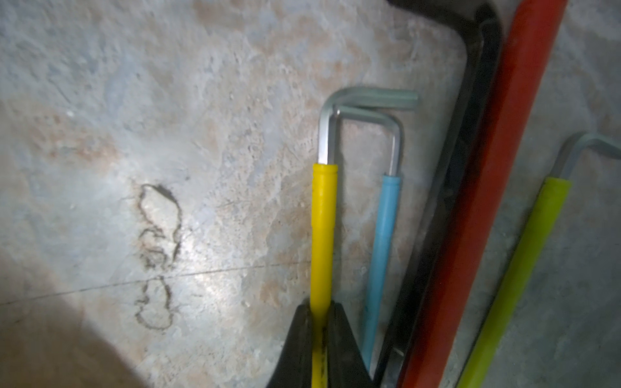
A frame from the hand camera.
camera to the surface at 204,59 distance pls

Roughly 0.072m.

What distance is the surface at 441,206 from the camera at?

Roughly 0.087m.

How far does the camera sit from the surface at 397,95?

Roughly 0.080m.

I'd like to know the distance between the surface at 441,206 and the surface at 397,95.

Roughly 0.044m.

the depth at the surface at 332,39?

Roughly 0.075m.

